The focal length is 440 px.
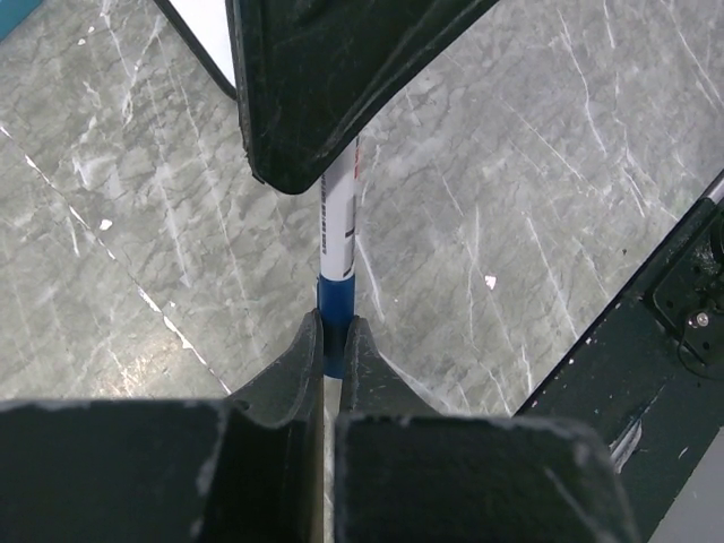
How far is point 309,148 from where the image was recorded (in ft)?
0.319

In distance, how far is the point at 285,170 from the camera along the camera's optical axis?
0.323ft

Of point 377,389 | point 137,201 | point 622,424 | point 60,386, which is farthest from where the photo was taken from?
point 622,424

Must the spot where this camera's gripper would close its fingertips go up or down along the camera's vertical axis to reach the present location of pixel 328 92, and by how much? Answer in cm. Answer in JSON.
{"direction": "up", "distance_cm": 5.5}

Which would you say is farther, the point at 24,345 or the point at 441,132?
the point at 441,132

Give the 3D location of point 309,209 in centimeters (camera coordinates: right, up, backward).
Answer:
(-3.3, 4.1, -28.5)

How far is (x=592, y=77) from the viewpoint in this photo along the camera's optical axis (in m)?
0.359

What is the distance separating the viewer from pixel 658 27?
15.27 inches

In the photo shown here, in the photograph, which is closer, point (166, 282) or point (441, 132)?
point (166, 282)

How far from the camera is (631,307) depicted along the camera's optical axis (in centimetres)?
32.1

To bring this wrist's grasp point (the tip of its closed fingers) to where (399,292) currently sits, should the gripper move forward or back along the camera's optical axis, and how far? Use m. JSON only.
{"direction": "forward", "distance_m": 0.138}

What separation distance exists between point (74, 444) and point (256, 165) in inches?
2.88

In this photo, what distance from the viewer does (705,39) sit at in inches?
15.64

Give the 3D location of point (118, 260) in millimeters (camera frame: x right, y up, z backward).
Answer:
(-140, 8, -255)

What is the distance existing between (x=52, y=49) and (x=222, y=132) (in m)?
0.113

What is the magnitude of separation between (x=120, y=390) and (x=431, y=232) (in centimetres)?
21.1

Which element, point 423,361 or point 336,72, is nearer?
point 336,72

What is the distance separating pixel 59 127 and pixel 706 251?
45.7 centimetres

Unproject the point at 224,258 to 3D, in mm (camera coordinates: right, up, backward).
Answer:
(-82, 10, -268)

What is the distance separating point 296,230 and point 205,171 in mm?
68

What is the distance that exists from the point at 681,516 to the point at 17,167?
47.2 cm

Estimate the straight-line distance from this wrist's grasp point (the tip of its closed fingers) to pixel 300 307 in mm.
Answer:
126

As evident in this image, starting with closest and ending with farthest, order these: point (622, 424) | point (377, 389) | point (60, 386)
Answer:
point (377, 389), point (60, 386), point (622, 424)

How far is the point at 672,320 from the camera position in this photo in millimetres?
317

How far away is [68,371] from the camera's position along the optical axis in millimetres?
238

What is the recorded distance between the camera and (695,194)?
358 mm

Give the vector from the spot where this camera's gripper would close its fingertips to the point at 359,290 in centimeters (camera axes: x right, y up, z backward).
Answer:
(0.5, 0.8, -13.2)
